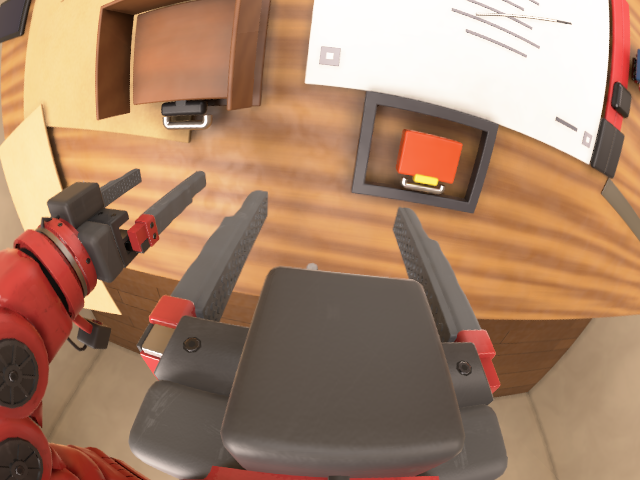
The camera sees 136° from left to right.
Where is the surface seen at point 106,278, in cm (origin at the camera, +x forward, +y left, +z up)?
(14.4, 14.7, -2.6)

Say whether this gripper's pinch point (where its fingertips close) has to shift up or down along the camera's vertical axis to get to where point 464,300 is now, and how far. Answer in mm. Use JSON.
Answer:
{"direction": "down", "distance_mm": 42}

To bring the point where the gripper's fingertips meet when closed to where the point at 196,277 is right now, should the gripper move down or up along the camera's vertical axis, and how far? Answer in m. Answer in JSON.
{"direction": "down", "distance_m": 0.032}

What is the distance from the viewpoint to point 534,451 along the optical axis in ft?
4.460

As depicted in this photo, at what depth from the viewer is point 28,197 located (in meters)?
0.364

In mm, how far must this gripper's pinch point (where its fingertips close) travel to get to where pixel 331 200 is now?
180

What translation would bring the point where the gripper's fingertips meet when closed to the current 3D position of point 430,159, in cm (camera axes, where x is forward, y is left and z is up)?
(10.5, -11.4, 7.0)

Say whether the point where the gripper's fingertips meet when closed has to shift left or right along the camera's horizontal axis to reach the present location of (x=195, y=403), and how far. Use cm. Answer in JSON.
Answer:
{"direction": "left", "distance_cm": 3.3}

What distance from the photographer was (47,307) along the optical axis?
0.310 feet

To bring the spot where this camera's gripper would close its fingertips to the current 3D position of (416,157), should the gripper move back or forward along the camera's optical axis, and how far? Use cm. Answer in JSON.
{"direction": "forward", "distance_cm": 10.6}

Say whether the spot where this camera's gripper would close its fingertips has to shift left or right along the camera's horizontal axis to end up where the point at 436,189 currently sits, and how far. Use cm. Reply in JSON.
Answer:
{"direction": "right", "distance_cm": 12.8}

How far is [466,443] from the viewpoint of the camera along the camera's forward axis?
3.9 cm

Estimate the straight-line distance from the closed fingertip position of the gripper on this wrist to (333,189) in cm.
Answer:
17.5

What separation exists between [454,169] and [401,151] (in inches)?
2.62

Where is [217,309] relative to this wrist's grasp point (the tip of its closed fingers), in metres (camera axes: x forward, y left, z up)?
(-0.075, 0.045, -0.044)

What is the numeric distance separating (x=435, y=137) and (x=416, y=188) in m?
0.063

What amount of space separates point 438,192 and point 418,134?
73mm

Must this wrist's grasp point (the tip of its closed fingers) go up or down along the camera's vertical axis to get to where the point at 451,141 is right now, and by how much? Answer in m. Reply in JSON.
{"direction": "up", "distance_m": 0.090}

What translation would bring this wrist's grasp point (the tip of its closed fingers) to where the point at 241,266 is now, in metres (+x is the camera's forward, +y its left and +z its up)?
(-0.048, 0.043, -0.031)

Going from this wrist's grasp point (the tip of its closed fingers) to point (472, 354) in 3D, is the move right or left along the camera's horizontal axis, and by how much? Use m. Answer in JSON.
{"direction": "right", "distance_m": 0.033}
